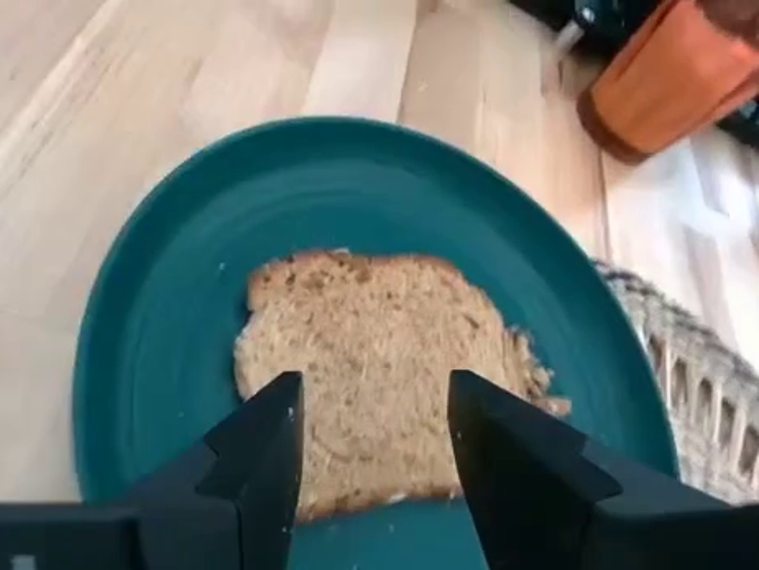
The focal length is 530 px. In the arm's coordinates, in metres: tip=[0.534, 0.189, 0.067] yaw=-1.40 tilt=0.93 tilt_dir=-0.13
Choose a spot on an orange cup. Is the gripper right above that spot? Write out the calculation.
Orange cup: at (679, 74)
Spot straight below the gripper: (282, 458)
Offset right in the picture ≈ 0.198 m
Offset up in the picture ≈ 0.211 m
Picture right, in the arm's axes = (cos(yaw), sin(yaw)) = (cos(-1.40), sin(-1.40)) = (0.170, -0.985)
Picture up, in the arm's axes = (-sin(yaw), cos(yaw)) = (0.985, 0.170)
Move = offset right × picture right + offset up × picture up = 0.198 × (0.170, -0.985) + 0.211 × (0.985, 0.170) = (0.241, -0.159) m
New position = tip + move = (0.534, 0.189) + (0.241, -0.159) = (0.775, 0.030) m
Length of the move = √(0.241² + (-0.159)²) = 0.289 m
Lined up (within 0.02 m)? 0.289 ≥ 0.02, so no
